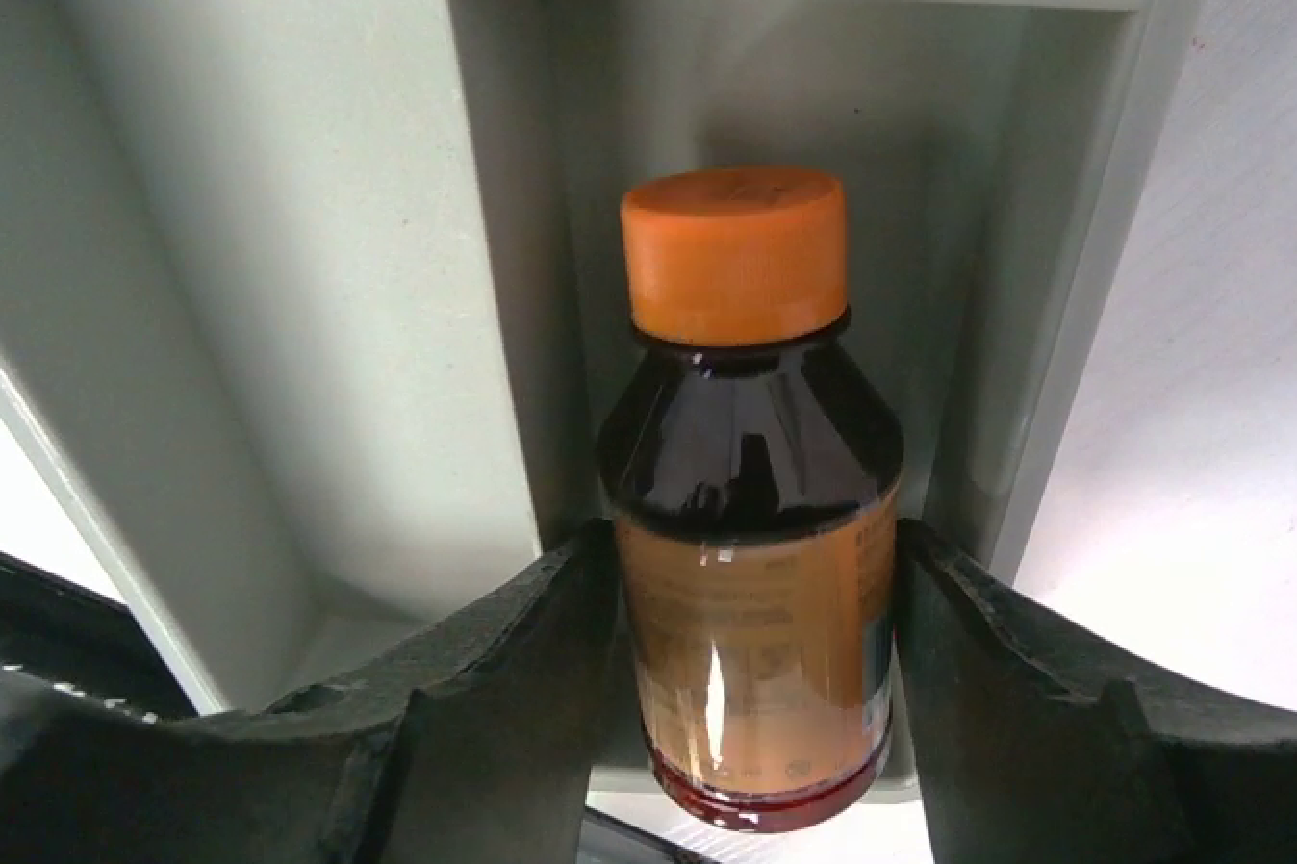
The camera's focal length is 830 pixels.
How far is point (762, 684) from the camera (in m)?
0.12
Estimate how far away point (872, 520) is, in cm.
11.8
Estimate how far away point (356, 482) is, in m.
0.16
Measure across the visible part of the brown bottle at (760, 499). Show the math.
Actual span ≈ 4.1 cm
Opposite edges: (609, 499), (893, 499)
Span in the image = 893 - 609 = 284 px
